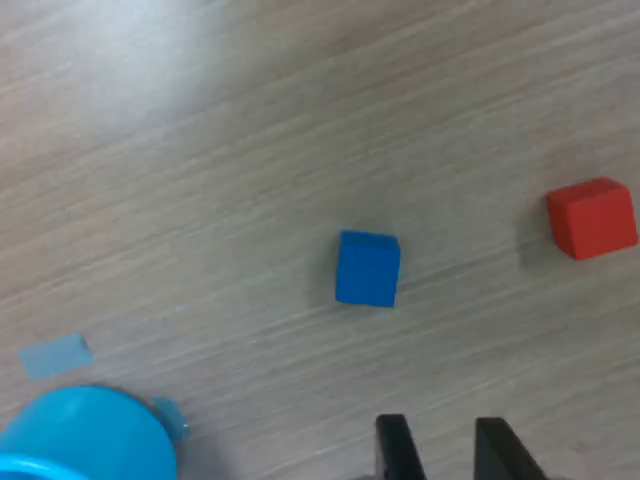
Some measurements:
Is the breadth of the blue cube at (370, 255) smaller than 1 cm?
No

How far would I have to move to get from the blue bin at (81, 432) to the red cube at (590, 212) in a straight line (centimeters)? Just the number.
22.3

